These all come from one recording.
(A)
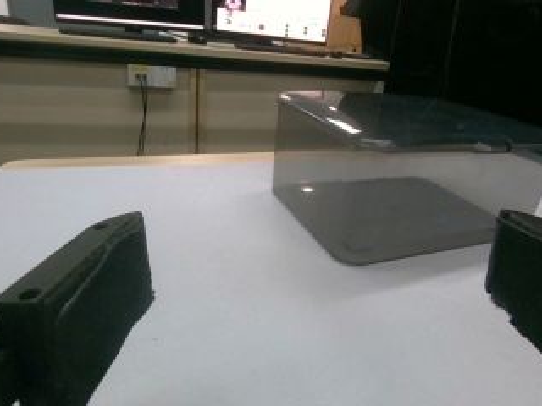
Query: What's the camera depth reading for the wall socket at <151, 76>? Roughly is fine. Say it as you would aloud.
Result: one hundred thirty-seven centimetres
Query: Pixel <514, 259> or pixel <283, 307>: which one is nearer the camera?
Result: pixel <514, 259>
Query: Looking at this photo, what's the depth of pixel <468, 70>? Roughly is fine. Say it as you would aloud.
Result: one hundred forty centimetres
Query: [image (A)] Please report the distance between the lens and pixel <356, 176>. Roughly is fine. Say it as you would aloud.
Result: twenty-six centimetres
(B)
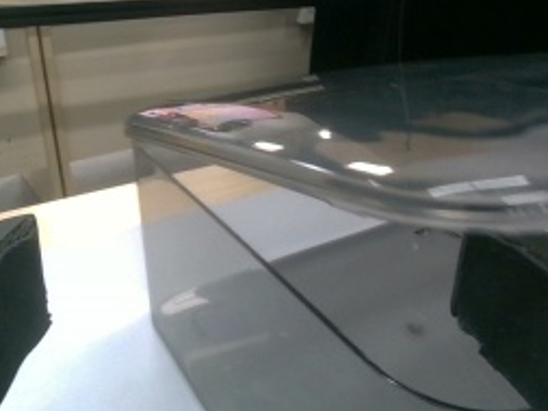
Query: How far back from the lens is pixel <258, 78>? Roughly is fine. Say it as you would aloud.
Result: one hundred sixty-nine centimetres
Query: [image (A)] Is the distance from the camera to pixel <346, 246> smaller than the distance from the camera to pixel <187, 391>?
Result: no
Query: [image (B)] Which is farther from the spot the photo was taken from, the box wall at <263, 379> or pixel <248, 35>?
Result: pixel <248, 35>
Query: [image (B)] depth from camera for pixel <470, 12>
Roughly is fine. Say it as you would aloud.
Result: one hundred thirty-two centimetres
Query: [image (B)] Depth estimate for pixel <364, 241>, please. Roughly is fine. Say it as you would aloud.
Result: thirty-two centimetres
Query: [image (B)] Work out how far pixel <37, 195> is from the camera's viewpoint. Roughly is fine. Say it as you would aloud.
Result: one hundred fifty-six centimetres
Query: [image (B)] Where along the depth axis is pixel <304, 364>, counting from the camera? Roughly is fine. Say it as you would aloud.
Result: twelve centimetres
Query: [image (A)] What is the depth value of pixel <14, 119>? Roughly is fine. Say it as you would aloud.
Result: one hundred twenty-seven centimetres
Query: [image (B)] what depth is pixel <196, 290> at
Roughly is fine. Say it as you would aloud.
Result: seventeen centimetres
